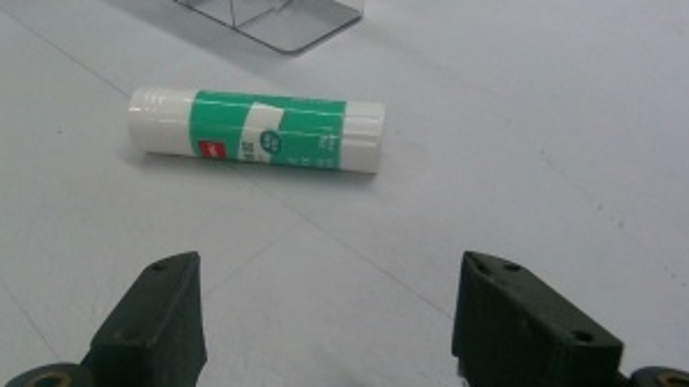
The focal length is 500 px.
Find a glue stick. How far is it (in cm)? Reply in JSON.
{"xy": [194, 123], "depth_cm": 18.5}
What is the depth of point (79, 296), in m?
0.166
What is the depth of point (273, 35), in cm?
25.6
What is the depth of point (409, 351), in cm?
14.7
